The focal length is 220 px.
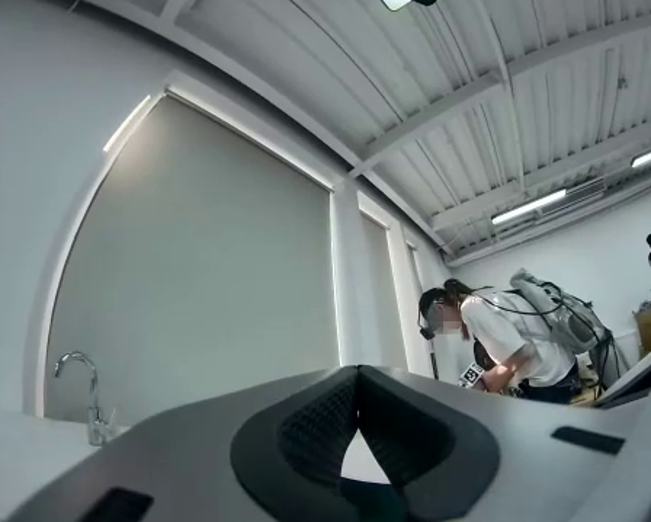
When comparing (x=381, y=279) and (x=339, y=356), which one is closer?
(x=339, y=356)

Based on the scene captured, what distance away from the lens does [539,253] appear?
2666 mm

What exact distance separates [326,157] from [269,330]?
1489 mm

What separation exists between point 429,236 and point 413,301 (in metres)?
1.617

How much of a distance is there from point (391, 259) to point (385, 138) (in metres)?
1.309

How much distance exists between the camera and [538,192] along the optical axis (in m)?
2.260

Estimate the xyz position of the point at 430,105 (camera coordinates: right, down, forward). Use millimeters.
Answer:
(870, -1358, 1526)

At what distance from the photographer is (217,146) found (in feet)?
4.261

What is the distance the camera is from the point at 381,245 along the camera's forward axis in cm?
241.4

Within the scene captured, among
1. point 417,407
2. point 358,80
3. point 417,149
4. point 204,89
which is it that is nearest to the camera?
point 417,407

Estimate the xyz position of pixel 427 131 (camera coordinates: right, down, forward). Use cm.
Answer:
(84.5, -111.7, 158.6)

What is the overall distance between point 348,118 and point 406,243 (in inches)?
61.41

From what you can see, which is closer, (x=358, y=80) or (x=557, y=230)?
(x=358, y=80)

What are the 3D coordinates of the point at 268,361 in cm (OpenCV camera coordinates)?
(-30.8, 52.2, 109.0)

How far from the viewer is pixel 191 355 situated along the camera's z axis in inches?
33.51

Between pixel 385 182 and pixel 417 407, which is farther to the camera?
pixel 385 182

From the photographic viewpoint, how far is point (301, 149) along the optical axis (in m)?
1.653

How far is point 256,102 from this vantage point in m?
1.451

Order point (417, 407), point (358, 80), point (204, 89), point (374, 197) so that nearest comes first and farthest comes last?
point (417, 407)
point (204, 89)
point (358, 80)
point (374, 197)

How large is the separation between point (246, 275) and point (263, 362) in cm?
47.0

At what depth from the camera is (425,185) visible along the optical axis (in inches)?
95.15

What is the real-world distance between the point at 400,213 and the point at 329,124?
146.2cm

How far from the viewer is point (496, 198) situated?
7.608ft
